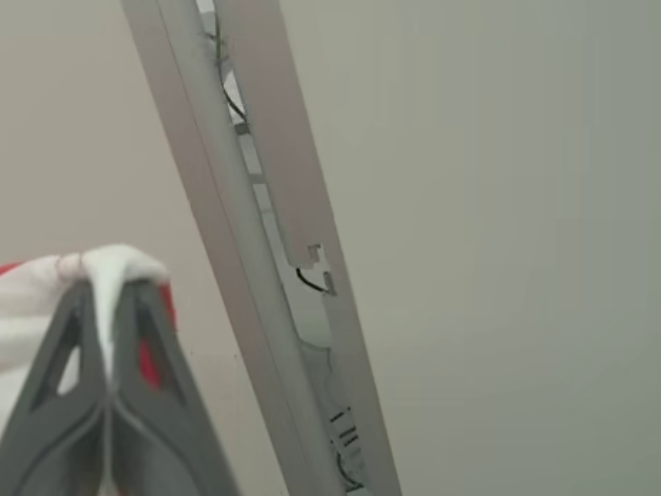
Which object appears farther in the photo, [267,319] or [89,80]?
[267,319]

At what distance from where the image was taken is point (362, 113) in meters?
0.39

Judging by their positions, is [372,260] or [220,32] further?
[372,260]

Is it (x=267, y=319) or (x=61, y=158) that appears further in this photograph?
(x=267, y=319)

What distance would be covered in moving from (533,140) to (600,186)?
40mm

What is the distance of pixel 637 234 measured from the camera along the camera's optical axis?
1.368 ft

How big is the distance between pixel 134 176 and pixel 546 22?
221 millimetres

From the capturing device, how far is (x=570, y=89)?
0.38 meters

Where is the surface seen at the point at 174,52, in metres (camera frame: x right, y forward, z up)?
(-0.081, 0.374, 0.106)

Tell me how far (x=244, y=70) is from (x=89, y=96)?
0.293ft

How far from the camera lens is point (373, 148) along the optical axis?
15.67 inches

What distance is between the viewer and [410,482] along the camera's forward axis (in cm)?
49.5

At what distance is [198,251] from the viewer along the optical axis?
1.396 feet

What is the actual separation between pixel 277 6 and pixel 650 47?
17.0 cm

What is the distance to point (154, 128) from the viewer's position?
0.39m

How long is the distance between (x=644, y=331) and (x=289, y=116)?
0.22 meters

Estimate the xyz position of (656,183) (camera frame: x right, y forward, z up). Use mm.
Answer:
(152, 404, 33)

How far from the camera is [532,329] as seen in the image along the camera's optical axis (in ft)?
1.45

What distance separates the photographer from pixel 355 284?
435mm

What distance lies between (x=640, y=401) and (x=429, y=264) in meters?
0.14

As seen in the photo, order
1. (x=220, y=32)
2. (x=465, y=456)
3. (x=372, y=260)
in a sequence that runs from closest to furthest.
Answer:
(x=220, y=32) → (x=372, y=260) → (x=465, y=456)

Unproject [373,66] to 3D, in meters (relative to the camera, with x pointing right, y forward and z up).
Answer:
(0.022, 0.377, 0.092)

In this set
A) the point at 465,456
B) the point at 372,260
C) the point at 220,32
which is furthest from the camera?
the point at 465,456
